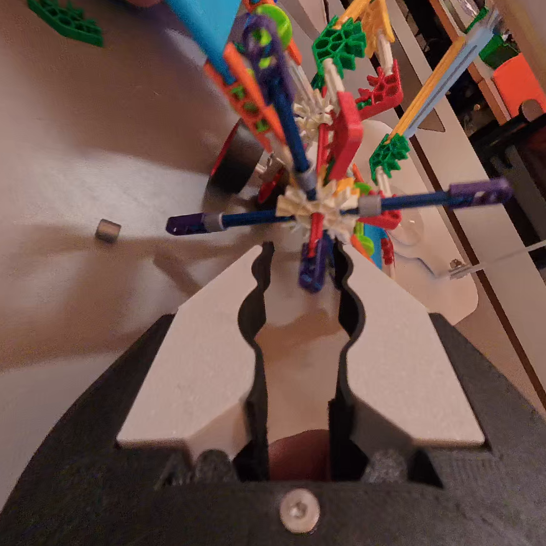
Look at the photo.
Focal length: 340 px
- Taking 20cm as the threshold, is the point at (276, 134) beyond it from the camera? (Y/N)
- N
- Report the depth value at the point at (94, 10). No need to be exact.
- Depth: 23cm.
- Distance of the point at (442, 373) relative to the point at (276, 134)? No need to be exact.
- Looks like 9cm.
- Depth of the point at (406, 82) from the viewer? No need to be exact.
- Its depth is about 45cm.
- What's the depth to the point at (473, 459)? No need to be exact.
- I'd estimate 6cm.
- From where the camera sits, does the point at (259, 527) lie nearer than the point at (251, 382)? (Y/N)
- Y
- Say how far the point at (251, 382) is from the point at (259, 527). No need to be exact.
- Looks like 3cm.
- How far do you reckon the point at (94, 10) is from the point at (473, 459)? No need to be exact.
- My estimate is 31cm.
